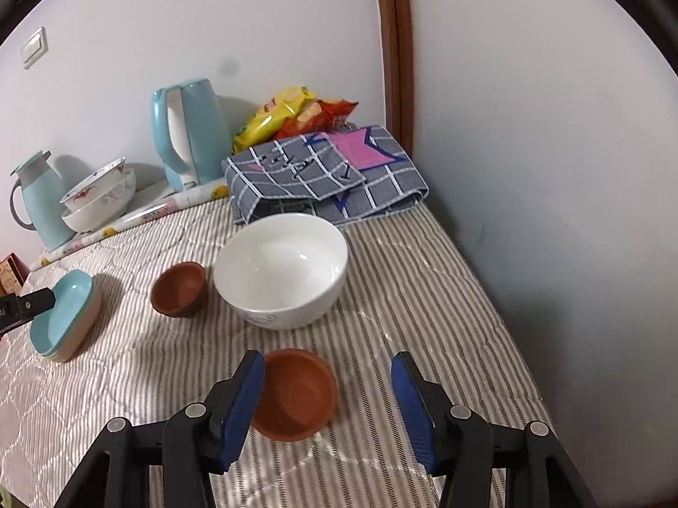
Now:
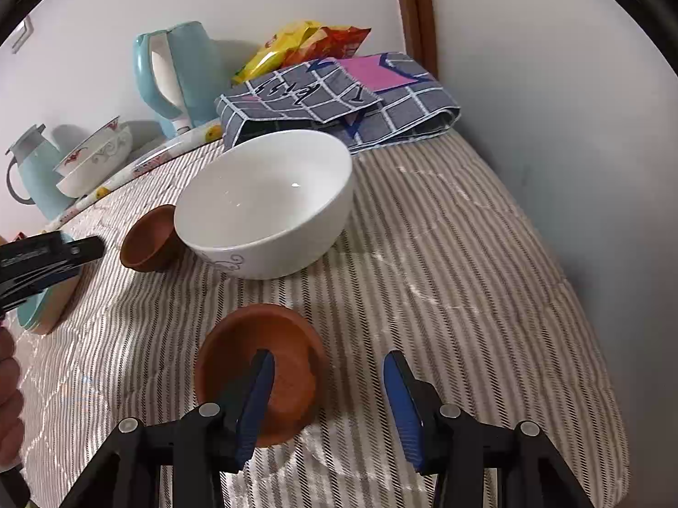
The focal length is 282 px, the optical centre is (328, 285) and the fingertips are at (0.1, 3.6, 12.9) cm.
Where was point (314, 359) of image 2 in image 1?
[325, 386]
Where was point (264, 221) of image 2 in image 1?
[286, 290]
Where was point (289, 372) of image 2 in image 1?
[306, 394]
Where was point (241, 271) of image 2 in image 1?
[269, 325]
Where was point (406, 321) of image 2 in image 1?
[382, 358]
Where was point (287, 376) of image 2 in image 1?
[305, 396]
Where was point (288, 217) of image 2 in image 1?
[304, 288]
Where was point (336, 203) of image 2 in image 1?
[339, 280]
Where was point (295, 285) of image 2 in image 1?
[304, 334]
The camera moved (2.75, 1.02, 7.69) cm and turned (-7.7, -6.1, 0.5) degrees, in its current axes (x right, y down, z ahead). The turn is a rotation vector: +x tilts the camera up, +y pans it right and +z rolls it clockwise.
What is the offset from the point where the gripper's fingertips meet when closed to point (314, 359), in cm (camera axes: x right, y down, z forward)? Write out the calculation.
Same point in image 1: (325, 386)
Lens distortion: small
With the camera's turn undone = (325, 386) rotated by (7.7, 6.1, -0.5) degrees = (355, 345)
Parallax in x = 355 - 314 = 41 px
Pixels from centre = 355 - 328 = 27 px
Depth = (focal length * move right - pixels from centre * move ahead) / parallax = (282 * 2.75 - 27 * 7.69) / 41 = (775.5 - 207.63) / 41 = 567.87 / 41 = 13.9 cm
Right of the camera ~ -0.7 cm
Down from the camera ~ 3.8 cm
Offset = (right, down, depth) - fingertips = (-0.7, 3.8, 13.9) - (0.1, 3.6, 12.9) = (-0.8, 0.2, 1.0) cm
If I closed now, would that point be between the fingertips? maybe
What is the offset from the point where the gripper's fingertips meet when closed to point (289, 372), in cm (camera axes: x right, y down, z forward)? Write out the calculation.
Same point in image 1: (306, 394)
Lens distortion: small
With the camera's turn undone = (306, 394) rotated by (7.7, 6.1, -0.5) degrees = (337, 352)
Parallax in x = 337 - 289 = 48 px
Pixels from centre = 337 - 328 = 9 px
Depth = (focal length * move right - pixels from centre * move ahead) / parallax = (282 * 2.75 - 9 * 7.69) / 48 = (775.5 - 69.21) / 48 = 706.29 / 48 = 14.7 cm
Right of the camera ~ -2.1 cm
Down from the camera ~ 4.7 cm
Offset = (right, down, depth) - fingertips = (-2.1, 4.7, 14.7) - (0.1, 3.6, 12.9) = (-2.2, 1.1, 1.8) cm
If I closed now, would that point be between the fingertips? maybe
